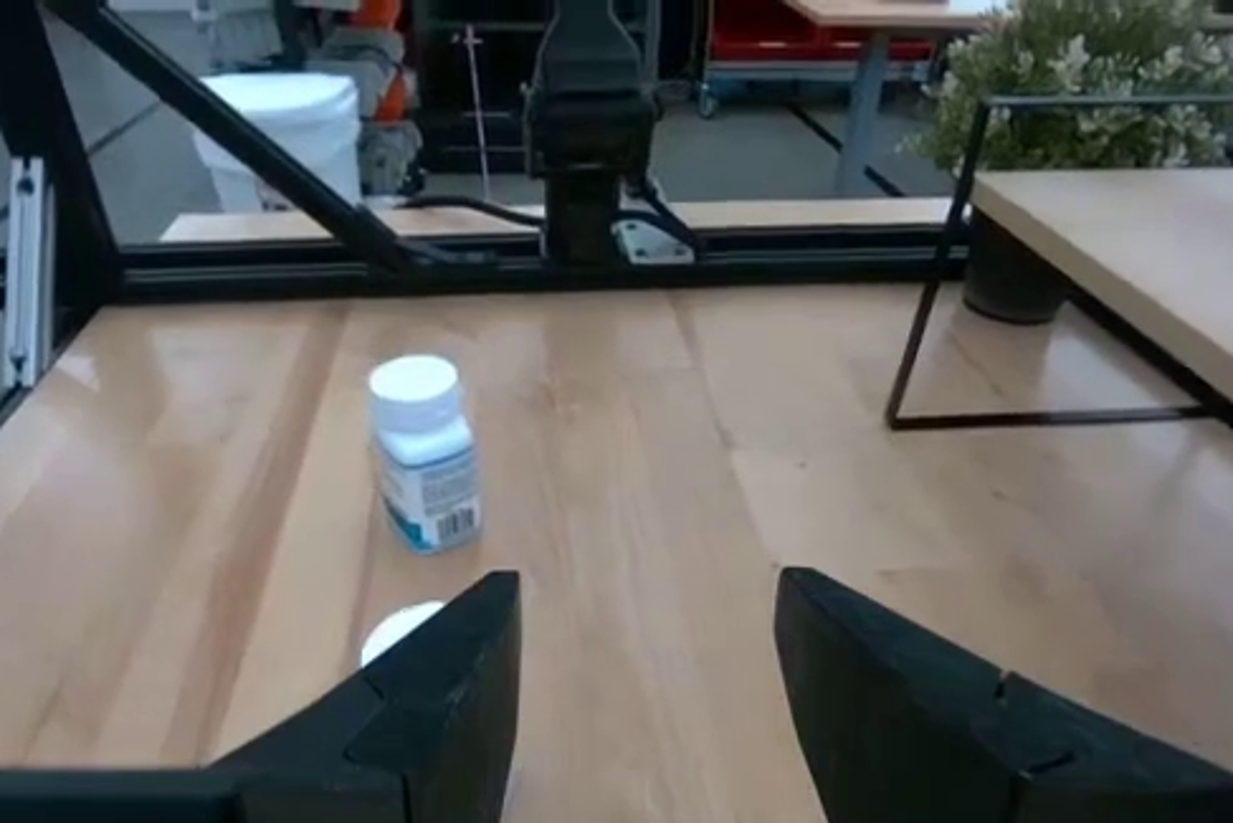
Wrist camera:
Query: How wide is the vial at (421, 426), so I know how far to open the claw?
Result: 4.4 centimetres
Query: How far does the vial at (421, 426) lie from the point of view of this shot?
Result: 36.3 centimetres
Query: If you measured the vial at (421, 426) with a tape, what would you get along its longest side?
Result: 9.3 centimetres
